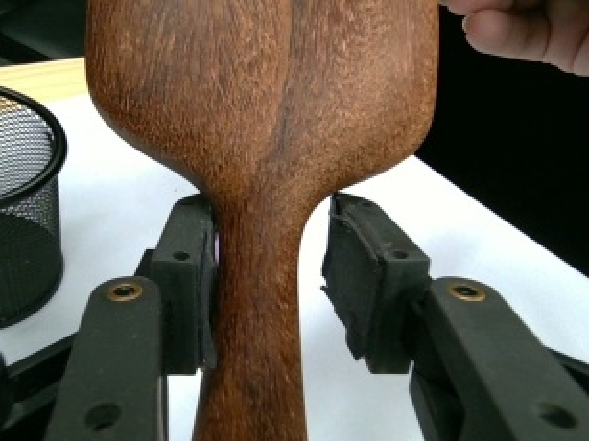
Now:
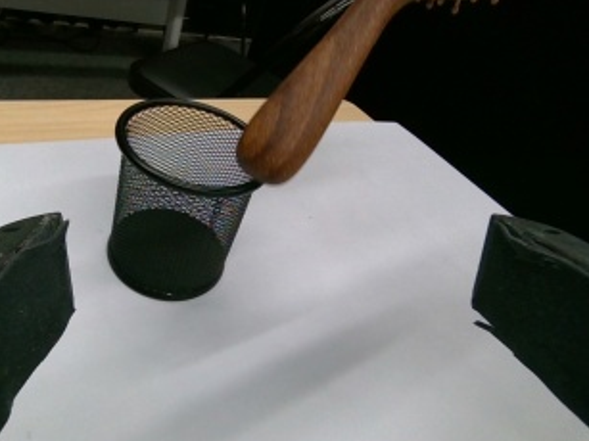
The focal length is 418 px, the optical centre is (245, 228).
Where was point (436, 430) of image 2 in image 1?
[318, 405]
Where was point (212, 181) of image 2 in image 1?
[14, 176]
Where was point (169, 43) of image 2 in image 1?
out of view
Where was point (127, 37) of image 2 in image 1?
out of view
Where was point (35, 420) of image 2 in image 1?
out of view
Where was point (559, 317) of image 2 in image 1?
on the gripper
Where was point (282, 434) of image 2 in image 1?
out of view
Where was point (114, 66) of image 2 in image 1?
out of view
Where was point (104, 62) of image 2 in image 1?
out of view
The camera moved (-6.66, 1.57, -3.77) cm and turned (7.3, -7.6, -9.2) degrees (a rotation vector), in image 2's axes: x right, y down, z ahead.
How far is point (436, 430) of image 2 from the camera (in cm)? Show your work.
Same point in image 1: (318, 405)
Lens distortion: small
Without the rotation = (318, 405) rotated by (-7.3, 7.6, 9.2) degrees = (347, 493)
Disparity in x = 347 - 436 = -89 px
Pixels from centre = 347 - 245 = 102 px
Depth = (focal length · move right - pixels from centre · move ahead) / disparity = (418 · (-6.66) - 102 · (-3.77)) / (-89) = (-2783.88 - (-384.54)) / (-89) = -2399.34 / (-89) = 27.0 cm
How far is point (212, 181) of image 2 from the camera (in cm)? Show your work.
Same point in image 1: (14, 176)
Lens distortion: small
Without the rotation = (14, 176) rotated by (-7.3, 7.6, 9.2) degrees = (90, 201)
Disparity in x = 90 - 212 = -122 px
Pixels from centre = 90 - 245 = -155 px
Depth = (focal length · move right - pixels from centre · move ahead) / disparity = (418 · (-6.66) - (-155) · (-3.77)) / (-122) = (-2783.88 - 584.35) / (-122) = -3368.23 / (-122) = 27.6 cm
